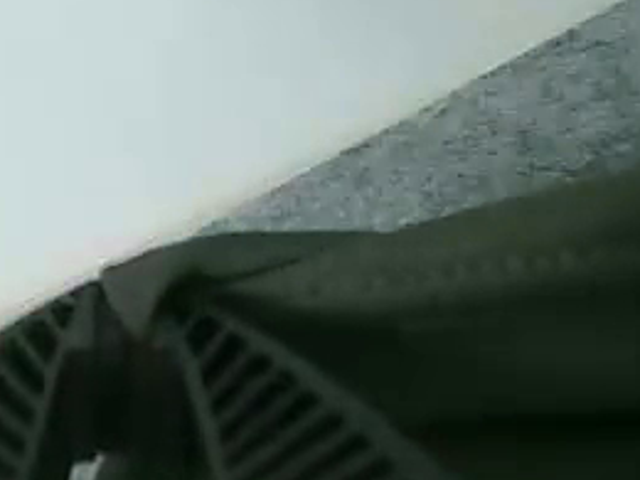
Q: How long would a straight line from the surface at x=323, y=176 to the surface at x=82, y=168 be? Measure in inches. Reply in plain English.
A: The estimated distance from the surface at x=82, y=168 to the surface at x=323, y=176 is 2.9in.
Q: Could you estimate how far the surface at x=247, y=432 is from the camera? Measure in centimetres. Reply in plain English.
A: The depth of the surface at x=247, y=432 is 10.6cm.
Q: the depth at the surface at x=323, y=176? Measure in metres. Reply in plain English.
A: The distance from the camera to the surface at x=323, y=176 is 0.329m.
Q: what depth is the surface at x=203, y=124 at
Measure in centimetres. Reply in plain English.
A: The z-distance from the camera to the surface at x=203, y=124 is 33.1cm.
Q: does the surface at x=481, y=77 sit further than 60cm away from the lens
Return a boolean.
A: False
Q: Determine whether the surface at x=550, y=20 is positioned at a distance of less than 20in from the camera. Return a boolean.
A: True
